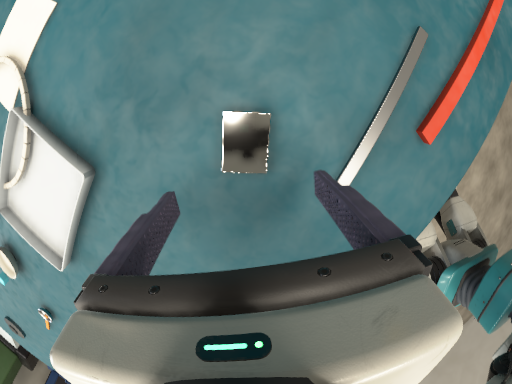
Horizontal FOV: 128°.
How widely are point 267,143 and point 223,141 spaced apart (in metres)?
0.06

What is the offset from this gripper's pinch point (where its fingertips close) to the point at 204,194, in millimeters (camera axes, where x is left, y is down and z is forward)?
(62, 3, 108)

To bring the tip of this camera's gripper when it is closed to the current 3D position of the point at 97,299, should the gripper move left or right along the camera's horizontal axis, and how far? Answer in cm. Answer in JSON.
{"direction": "left", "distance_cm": 4.9}

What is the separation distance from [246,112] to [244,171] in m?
0.08

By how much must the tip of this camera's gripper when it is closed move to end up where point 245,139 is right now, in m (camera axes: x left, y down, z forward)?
(0.003, -0.066, 0.073)

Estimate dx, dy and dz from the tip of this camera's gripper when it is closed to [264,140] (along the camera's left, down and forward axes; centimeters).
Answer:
(-2.1, -6.5, 7.4)

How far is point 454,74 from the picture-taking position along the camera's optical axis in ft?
0.81

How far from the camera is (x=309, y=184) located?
31.7 cm

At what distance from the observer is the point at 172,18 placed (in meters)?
0.23

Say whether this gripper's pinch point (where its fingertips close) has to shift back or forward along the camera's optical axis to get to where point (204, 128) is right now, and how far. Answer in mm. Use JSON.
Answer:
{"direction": "forward", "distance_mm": 75}

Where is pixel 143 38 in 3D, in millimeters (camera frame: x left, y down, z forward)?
(149, -204, 231)

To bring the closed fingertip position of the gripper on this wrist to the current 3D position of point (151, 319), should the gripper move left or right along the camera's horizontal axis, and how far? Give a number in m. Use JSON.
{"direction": "left", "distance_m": 0.022}

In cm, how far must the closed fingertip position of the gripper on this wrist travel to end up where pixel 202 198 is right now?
12.8

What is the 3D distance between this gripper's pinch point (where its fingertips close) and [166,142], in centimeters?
15.1

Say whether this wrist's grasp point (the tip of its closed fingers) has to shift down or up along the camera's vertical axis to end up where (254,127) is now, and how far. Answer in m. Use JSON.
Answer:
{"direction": "up", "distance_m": 0.080}

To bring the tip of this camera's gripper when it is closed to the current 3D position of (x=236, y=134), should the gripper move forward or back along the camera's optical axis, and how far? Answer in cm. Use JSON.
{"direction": "forward", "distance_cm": 7.0}

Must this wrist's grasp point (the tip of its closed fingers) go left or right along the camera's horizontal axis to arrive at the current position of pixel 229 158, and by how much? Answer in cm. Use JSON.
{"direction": "left", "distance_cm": 2.4}

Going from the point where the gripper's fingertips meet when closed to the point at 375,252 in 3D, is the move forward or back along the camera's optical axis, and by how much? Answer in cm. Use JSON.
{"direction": "back", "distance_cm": 13.5}

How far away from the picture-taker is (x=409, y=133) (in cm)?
29.4

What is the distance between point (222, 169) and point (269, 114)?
0.09 metres
